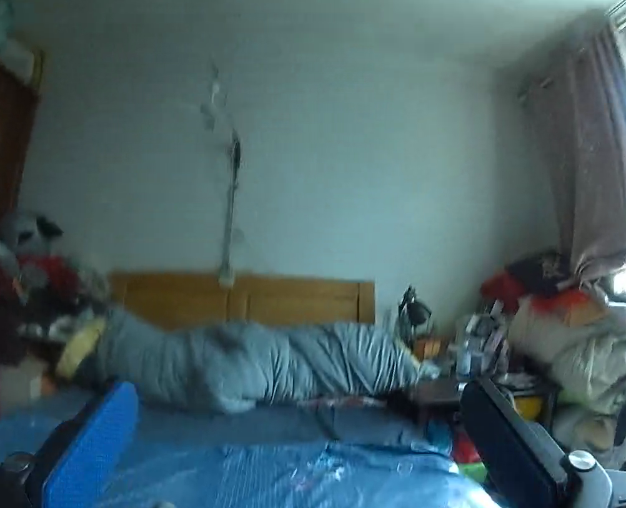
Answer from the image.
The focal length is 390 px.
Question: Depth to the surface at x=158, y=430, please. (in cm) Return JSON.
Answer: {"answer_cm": 114.7}

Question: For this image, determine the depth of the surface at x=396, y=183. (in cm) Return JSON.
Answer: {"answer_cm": 221.3}

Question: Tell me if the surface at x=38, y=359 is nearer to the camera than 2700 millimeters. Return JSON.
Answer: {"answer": true}

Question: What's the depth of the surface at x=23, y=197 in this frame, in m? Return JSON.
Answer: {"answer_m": 2.027}

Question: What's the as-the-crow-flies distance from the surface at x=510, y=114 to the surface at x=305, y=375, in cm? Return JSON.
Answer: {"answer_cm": 218.7}

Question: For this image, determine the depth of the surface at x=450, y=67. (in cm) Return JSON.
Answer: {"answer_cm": 232.8}

